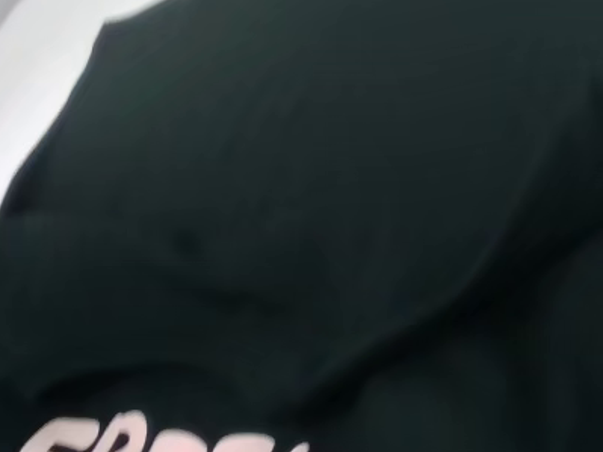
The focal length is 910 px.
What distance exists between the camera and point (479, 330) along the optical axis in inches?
11.45

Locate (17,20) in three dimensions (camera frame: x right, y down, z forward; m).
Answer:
(-0.293, -0.212, 0.953)

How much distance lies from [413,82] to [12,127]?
1.481 feet

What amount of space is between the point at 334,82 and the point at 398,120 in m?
0.063

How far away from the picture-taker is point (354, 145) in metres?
0.404

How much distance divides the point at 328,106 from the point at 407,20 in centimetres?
5.6

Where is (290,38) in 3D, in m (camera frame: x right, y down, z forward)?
(-0.006, -0.102, 0.496)

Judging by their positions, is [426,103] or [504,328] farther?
[426,103]

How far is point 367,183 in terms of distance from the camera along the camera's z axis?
38.2 cm

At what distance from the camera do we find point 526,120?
13.37 inches

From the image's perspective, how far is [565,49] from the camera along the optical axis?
1.140ft

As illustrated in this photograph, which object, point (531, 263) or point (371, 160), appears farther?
point (371, 160)

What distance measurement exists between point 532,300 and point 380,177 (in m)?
0.109

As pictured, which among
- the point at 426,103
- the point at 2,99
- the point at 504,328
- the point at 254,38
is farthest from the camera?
the point at 2,99

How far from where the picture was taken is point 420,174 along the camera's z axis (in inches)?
14.25

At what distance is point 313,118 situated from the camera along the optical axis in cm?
43.8

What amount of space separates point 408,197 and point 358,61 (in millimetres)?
109

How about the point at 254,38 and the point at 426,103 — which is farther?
the point at 254,38

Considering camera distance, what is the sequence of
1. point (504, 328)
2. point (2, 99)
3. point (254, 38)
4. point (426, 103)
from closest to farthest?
1. point (504, 328)
2. point (426, 103)
3. point (254, 38)
4. point (2, 99)

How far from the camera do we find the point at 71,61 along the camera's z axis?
2.468ft

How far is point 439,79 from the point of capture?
0.391m

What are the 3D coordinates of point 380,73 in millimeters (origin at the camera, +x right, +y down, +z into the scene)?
(37, -71, 424)

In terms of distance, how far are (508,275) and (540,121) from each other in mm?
69
